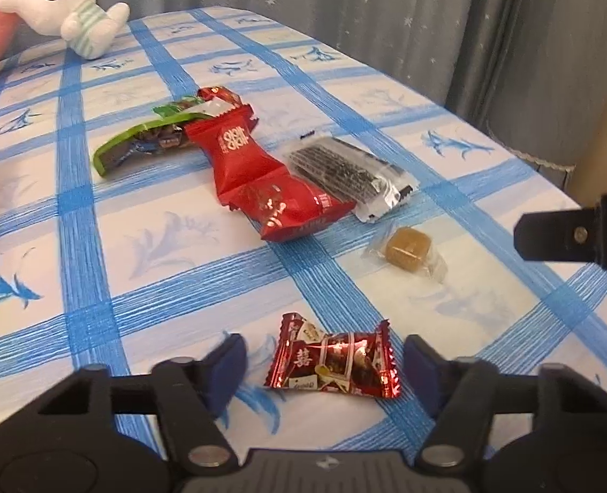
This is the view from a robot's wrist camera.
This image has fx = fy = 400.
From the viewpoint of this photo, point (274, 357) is 16.4 cm away.
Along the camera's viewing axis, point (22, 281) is 18.8 cm out.
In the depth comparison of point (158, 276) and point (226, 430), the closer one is point (226, 430).
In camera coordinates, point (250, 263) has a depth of 21.0 cm.
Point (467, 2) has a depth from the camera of 92.3 cm.
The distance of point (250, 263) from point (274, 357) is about 6.2 cm.
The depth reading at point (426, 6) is 93.7 cm.
